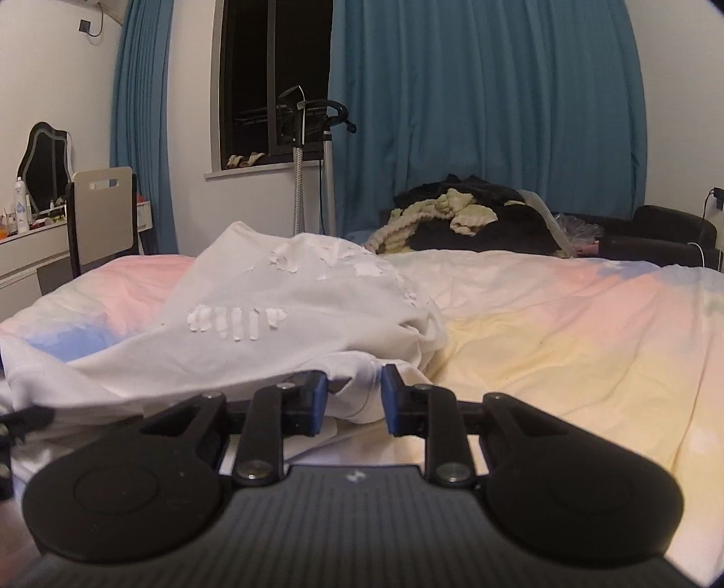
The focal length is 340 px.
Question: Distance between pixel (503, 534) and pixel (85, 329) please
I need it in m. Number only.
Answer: 0.47

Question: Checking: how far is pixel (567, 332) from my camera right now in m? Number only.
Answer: 0.30

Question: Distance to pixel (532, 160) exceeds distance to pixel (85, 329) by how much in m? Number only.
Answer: 0.99

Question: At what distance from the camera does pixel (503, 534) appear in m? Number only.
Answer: 0.04

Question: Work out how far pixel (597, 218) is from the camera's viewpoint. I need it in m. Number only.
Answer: 1.33

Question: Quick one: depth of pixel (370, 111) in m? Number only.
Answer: 1.33

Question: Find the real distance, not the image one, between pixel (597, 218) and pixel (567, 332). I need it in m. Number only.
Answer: 1.49

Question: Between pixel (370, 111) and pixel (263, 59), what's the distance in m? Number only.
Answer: 0.76

